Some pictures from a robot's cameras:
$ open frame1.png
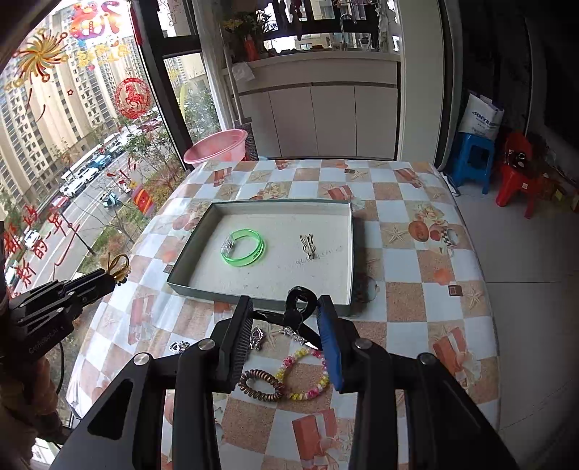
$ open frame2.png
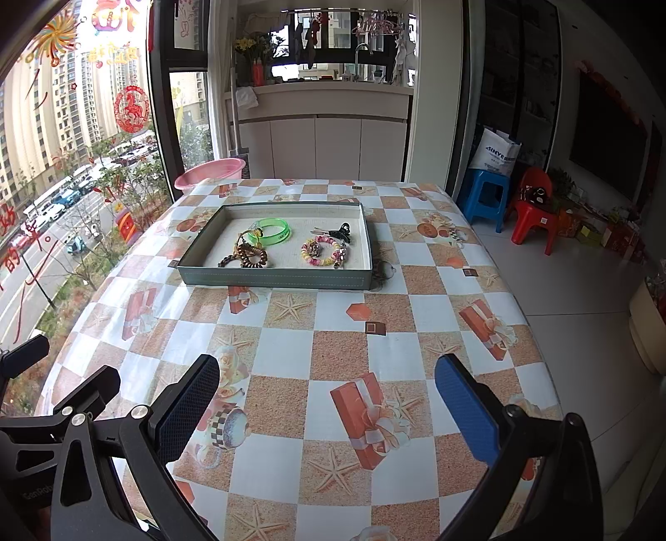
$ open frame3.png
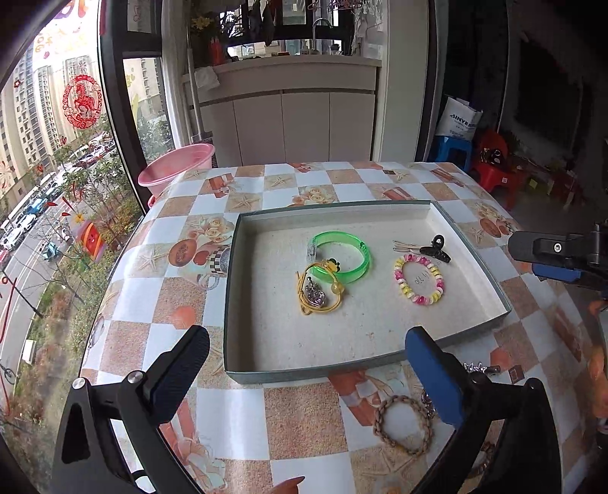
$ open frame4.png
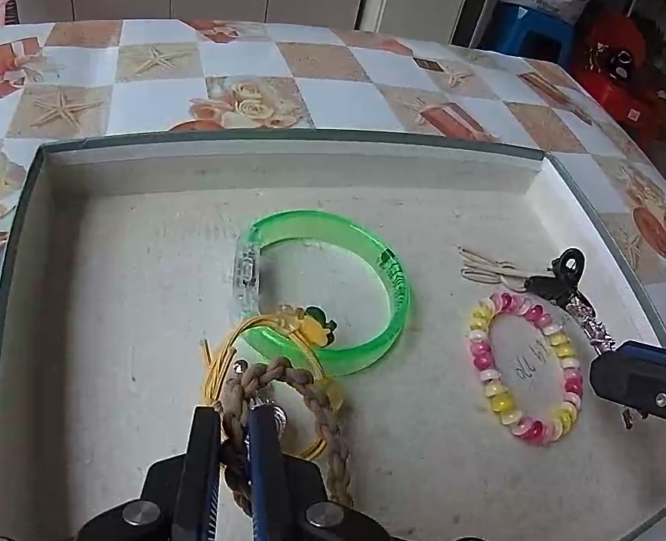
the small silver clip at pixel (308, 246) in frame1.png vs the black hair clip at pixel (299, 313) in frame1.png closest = The black hair clip.
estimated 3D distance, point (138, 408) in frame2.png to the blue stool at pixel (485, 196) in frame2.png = 201.7 centimeters.
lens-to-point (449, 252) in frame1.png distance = 31.3 centimeters.
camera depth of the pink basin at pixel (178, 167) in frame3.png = 101.5 centimeters.
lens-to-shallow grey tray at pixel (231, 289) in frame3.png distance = 22.3 centimeters.
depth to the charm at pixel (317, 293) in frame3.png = 24.3 centimeters.
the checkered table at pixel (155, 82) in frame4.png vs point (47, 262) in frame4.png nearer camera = Point (47, 262) in frame4.png.
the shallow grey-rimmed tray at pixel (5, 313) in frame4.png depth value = 12.8 centimeters.
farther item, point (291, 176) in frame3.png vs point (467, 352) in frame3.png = Point (291, 176) in frame3.png.
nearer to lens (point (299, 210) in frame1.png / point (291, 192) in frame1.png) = Point (299, 210) in frame1.png.
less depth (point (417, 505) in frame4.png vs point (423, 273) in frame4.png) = Point (417, 505) in frame4.png.
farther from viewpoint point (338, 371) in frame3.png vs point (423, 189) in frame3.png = Point (423, 189) in frame3.png.
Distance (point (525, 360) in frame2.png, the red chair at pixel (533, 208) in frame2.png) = 168.7 centimeters.
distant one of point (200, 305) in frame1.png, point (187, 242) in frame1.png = Point (187, 242) in frame1.png.
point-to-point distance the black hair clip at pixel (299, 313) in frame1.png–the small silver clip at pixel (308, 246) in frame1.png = 26.5 centimeters.
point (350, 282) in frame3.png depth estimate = 25.7 centimeters.
